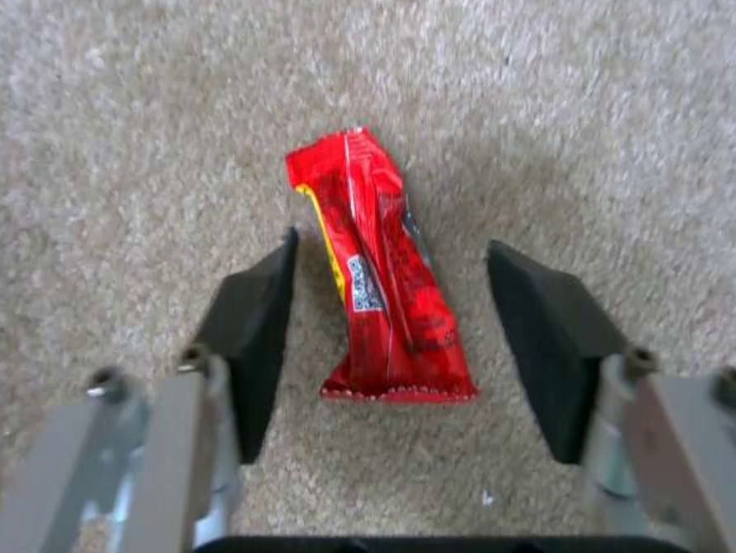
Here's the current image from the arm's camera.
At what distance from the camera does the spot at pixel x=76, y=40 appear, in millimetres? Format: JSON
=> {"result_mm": 134}
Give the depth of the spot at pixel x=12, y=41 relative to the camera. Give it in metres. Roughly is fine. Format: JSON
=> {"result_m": 0.13}
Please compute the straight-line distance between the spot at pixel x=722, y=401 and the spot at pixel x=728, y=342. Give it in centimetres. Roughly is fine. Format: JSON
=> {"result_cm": 11}
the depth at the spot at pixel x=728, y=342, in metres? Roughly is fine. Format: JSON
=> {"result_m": 0.15}
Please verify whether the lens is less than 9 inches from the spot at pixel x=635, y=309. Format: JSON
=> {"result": true}
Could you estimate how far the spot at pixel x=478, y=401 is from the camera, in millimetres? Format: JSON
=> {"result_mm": 144}
